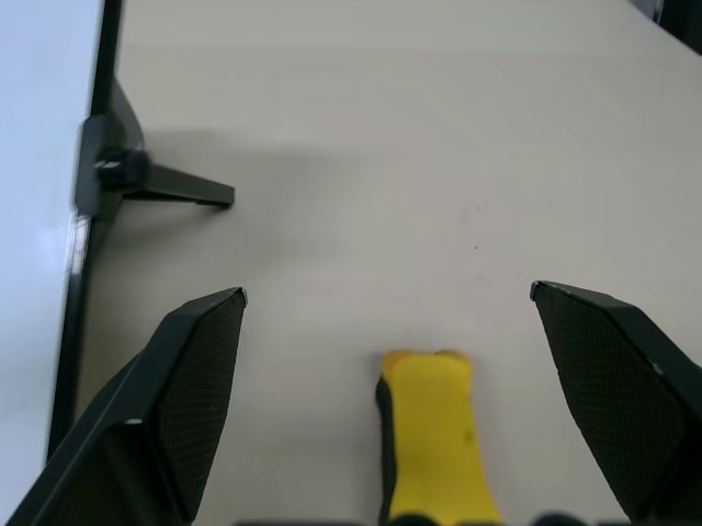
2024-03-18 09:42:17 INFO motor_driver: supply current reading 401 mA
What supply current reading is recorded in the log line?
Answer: 401 mA
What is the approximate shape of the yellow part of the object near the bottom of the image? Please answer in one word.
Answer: Rectangular
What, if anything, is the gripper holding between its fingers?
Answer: Nothing; the fingers are open.
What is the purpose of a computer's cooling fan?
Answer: A cooling fan moves air through the computer to carry heat away from its components.
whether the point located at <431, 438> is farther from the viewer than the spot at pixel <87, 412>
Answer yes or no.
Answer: Yes.
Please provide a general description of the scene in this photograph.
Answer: The photograph shows a plain, pale surface viewed from between two black gripper fingers with textured inner faces. A yellow object with a black edge lies near the bottom of the view. On the left, a black clamp or latch-like part is attached to a dark edge beside a pale bluish-white area.
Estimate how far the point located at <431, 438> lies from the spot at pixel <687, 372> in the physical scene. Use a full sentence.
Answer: The segment joining the spot at pixel <687, 372> and the point located at <431, 438> has a length of 0.110 metres.
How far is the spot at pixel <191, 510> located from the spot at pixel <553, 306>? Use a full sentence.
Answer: The distance separating the spot at pixel <191, 510> and the spot at pixel <553, 306> is roughly 0.080 metres.
